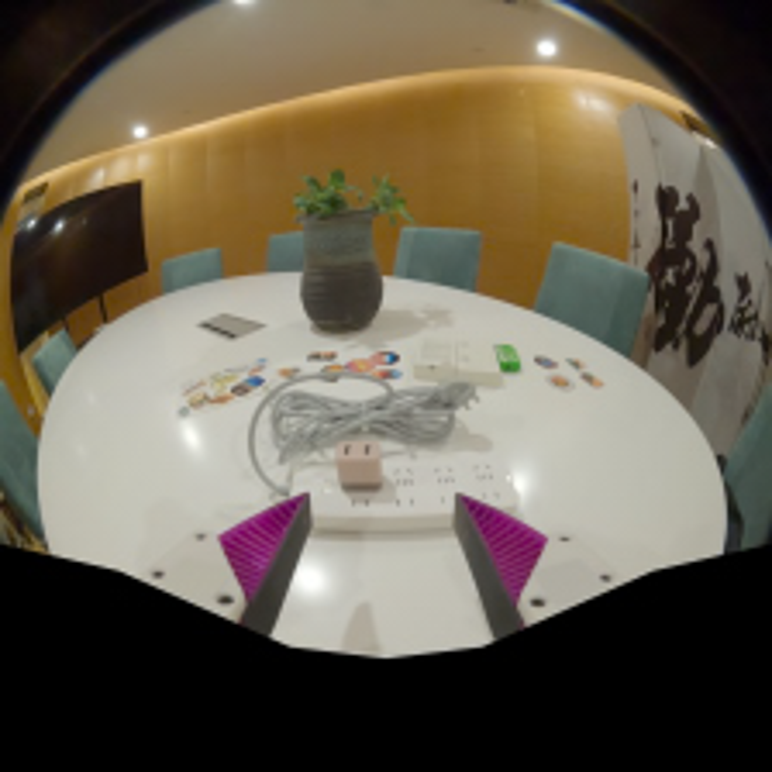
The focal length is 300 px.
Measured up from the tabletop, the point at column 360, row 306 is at 71mm.
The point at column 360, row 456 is 73mm above the tabletop.
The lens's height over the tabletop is 264mm.
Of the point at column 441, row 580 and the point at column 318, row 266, the point at column 441, row 580 is lower.
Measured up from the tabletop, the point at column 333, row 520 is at 21mm.
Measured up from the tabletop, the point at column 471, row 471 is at 29mm.
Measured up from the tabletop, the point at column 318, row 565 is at 0mm.
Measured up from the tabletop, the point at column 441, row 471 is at 29mm.
